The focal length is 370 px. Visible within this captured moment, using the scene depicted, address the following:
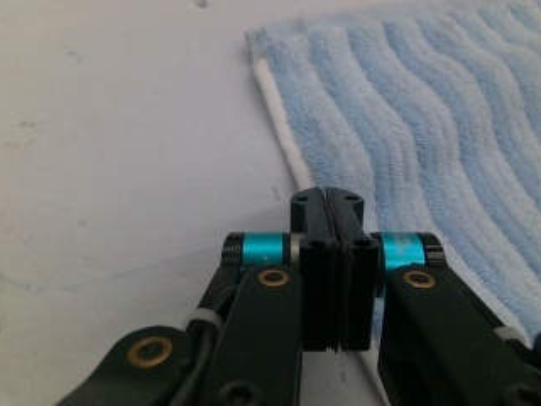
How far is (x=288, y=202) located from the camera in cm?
11.9

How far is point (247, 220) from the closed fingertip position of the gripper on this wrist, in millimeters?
22

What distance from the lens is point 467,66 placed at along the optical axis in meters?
0.16

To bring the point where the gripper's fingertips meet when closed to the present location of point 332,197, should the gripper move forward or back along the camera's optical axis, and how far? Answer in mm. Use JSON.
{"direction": "back", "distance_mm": 18}

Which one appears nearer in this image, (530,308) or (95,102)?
(530,308)

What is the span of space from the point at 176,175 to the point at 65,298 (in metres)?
0.05

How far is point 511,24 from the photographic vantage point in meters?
0.18

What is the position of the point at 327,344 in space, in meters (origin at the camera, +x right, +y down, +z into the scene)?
(0.013, 0.031, 0.081)

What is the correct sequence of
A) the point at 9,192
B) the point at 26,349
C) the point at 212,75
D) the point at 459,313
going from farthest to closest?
the point at 212,75, the point at 9,192, the point at 26,349, the point at 459,313

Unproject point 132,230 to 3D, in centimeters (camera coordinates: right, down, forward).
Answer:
(-4.1, 0.8, 11.1)

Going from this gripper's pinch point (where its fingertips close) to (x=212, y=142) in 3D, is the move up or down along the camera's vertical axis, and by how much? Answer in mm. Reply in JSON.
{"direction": "up", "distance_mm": 28}

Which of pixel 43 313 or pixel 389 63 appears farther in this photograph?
pixel 389 63

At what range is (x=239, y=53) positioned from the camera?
0.15m

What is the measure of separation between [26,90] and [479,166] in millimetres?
166

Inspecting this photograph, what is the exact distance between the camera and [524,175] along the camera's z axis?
5.19 inches

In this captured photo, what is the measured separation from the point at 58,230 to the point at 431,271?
10.1 cm

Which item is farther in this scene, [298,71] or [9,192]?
[298,71]

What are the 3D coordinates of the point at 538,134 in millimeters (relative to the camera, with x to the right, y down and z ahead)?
(108, -28, 142)

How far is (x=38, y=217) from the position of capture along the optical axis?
0.11 meters

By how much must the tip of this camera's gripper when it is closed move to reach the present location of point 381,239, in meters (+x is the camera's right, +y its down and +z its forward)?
(0.010, 0.001, -0.031)

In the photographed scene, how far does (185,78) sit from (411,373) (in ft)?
0.41

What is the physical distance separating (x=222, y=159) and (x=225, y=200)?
0.051 feet

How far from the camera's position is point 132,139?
0.13m

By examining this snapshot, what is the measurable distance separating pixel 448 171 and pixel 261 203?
0.07m

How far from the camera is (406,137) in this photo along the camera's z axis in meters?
0.14

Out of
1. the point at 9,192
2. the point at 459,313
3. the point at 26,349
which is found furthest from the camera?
the point at 9,192

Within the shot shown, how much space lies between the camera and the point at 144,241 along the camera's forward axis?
11.0 cm
